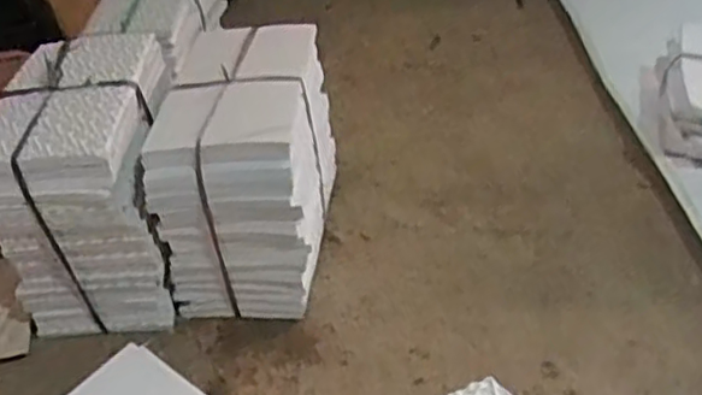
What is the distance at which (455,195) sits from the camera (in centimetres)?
105.8

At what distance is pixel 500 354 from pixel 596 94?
561 mm

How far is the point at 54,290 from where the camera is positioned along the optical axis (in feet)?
2.71

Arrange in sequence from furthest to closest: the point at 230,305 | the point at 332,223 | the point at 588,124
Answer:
the point at 588,124 → the point at 332,223 → the point at 230,305

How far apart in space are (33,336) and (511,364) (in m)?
0.53

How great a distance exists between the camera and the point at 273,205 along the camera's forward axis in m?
0.77

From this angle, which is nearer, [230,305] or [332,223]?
[230,305]

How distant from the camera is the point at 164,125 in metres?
0.79

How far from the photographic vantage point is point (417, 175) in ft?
3.61

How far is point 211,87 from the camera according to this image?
0.83 m

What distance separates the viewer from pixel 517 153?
1151 millimetres

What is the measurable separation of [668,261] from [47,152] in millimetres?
698

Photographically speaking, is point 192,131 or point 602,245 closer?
point 192,131

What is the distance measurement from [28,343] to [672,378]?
686mm

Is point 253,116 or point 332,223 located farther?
point 332,223

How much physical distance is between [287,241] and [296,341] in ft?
0.40

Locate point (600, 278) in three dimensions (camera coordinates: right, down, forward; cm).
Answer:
(28.4, 9.3, 87.4)

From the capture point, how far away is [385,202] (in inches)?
41.13

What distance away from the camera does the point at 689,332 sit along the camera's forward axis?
0.80 m

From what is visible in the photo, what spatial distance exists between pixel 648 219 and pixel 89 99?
689 millimetres

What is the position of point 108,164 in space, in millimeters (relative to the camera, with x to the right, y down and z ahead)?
(-235, -32, 738)

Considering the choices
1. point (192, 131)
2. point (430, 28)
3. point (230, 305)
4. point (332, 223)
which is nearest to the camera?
point (192, 131)

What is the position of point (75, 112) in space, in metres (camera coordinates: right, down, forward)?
(-0.287, -0.088, 0.792)
